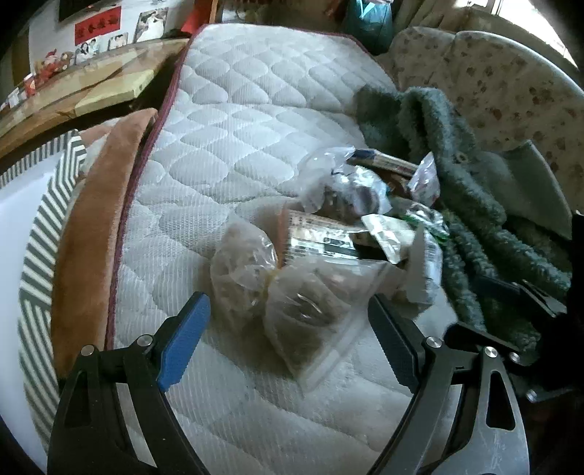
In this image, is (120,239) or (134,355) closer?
(134,355)

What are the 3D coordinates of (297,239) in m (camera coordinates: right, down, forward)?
(0.006, 0.000, 0.169)

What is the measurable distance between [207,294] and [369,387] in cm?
14.5

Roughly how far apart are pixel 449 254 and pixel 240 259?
254mm

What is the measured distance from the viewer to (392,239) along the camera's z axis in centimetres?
17.1

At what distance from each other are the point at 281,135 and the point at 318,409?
1.054 feet

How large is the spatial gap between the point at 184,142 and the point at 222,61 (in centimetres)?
22.6

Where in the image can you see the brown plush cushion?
(91, 238)

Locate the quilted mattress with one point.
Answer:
(234, 110)

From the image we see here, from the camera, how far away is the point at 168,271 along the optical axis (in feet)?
0.53

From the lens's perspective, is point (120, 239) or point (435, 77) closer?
point (120, 239)

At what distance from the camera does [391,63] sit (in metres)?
0.50

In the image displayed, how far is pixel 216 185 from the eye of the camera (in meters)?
0.21

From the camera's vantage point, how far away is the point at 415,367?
0.203ft

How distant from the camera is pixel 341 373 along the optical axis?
14.2 cm

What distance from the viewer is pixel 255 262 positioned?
13.8 cm

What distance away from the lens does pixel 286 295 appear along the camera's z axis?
0.12 meters

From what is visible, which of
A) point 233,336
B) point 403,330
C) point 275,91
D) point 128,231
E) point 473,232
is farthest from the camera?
point 275,91

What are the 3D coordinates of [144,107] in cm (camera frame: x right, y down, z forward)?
(-35.0, -31.9, 39.1)
